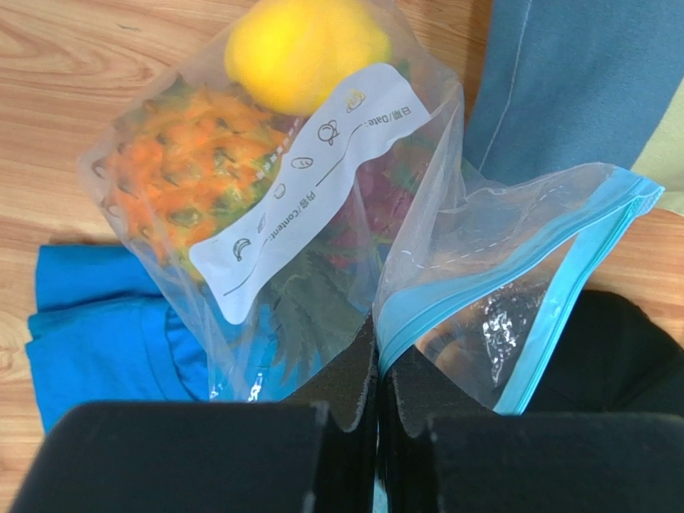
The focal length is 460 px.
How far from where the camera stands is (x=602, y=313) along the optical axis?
30.9cm

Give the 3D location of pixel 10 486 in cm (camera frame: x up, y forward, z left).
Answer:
(-16.3, 34.7, 23.4)

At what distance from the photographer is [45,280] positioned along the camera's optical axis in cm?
30.3

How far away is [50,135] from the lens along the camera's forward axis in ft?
0.996

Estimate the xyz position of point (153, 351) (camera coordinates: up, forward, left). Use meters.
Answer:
(-0.064, 0.324, 0.126)

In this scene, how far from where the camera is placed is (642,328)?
30.7 cm

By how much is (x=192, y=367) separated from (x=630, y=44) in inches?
12.84

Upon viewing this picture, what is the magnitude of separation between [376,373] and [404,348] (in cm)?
1.3

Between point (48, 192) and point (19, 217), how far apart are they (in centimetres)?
2.4

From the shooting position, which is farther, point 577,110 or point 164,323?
point 164,323

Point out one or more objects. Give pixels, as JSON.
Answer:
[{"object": "pineapple", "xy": [191, 172]}, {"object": "teal zip strip", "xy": [576, 251]}, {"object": "lemon", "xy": [306, 48]}]

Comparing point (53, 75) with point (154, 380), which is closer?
point (53, 75)

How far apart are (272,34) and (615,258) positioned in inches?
12.47

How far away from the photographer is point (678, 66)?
0.213 metres

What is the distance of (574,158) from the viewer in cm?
24.4

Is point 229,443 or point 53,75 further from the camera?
point 53,75

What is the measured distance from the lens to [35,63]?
11.61 inches

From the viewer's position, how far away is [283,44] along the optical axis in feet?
0.826
